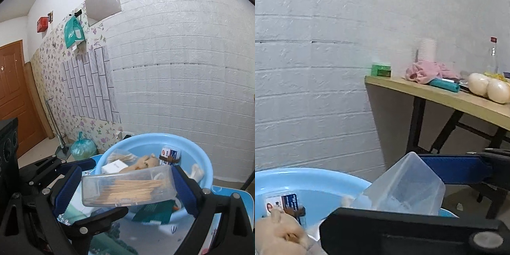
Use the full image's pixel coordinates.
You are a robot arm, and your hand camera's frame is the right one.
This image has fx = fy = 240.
the surface at [484, 44] depth (from camera) (millimeters) = 1234
range offset the surface at [388, 31] behind the surface at [396, 179] (millimeters) = 703
sensor-to-surface at [495, 113] distance (millimeters) = 473
the surface at [371, 223] vs the surface at [336, 75] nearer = surface at [371, 223]
the surface at [495, 113] to the surface at [371, 223] dist (millimeters) = 483
distance the surface at [341, 13] to the surface at [388, 31] (millimeters) = 189
